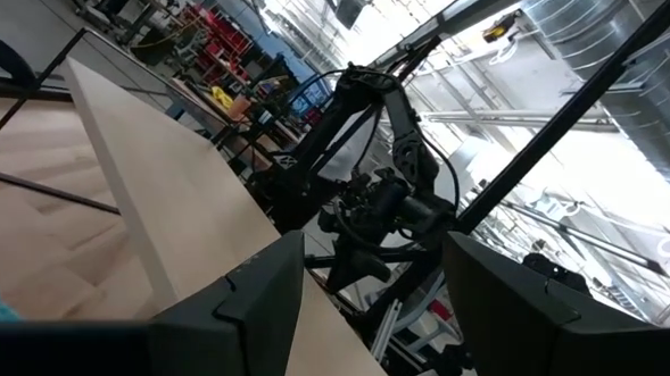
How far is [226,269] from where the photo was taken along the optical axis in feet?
0.832

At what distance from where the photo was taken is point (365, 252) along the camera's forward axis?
1.829 ft

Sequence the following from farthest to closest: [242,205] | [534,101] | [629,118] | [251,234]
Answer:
[534,101] > [629,118] > [242,205] > [251,234]

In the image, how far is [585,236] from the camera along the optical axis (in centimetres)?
390.4

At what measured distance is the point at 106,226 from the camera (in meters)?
0.440

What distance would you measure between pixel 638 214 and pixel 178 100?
3.904 metres

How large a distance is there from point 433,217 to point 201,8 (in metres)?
4.952

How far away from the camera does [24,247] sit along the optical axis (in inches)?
13.06

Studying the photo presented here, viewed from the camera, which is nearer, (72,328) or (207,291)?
(72,328)

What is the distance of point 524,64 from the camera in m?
3.251

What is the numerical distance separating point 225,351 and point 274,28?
5.081 m

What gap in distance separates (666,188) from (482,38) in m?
1.833

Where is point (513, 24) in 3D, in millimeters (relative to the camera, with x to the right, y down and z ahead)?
(1491, -1366, 2993)

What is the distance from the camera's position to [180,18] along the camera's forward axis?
4535mm

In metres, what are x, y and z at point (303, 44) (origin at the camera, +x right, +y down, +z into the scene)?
(-0.401, -1.824, 4.687)

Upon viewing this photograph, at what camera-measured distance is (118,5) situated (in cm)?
413.9

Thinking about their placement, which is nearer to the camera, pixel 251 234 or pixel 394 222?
pixel 251 234

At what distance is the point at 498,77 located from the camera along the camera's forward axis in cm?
369.4

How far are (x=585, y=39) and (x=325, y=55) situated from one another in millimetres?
3163

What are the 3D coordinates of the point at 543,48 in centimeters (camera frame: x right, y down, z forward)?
(170.9, -114.8, 293.6)

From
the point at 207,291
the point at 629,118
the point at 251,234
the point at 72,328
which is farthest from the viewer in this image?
the point at 629,118

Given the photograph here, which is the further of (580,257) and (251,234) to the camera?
(580,257)

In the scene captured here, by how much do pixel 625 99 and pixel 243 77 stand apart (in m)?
3.974
